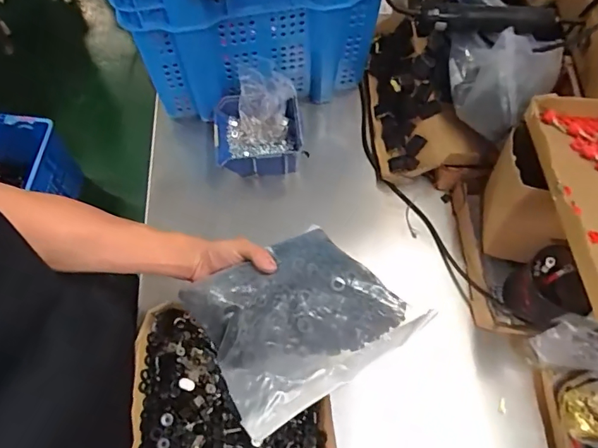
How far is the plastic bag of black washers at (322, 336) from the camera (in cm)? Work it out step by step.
Edge pixels: (250, 438), (433, 310)
Real size: about 24.2 cm
Apparent size = sqrt((433 - 250)^2 + (438 - 310)^2) = 223 px
Focal length: about 460 px
Distance from the camera = focal length * real size / apparent size = 460 * 24.2 / 223 = 49.9 cm
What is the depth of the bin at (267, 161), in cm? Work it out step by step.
Edge pixels: (214, 134), (302, 134)
Real size: about 14.5 cm
Apparent size = 302 - 214 = 88 px
Distance from the camera = focal length * real size / apparent size = 460 * 14.5 / 88 = 75.8 cm
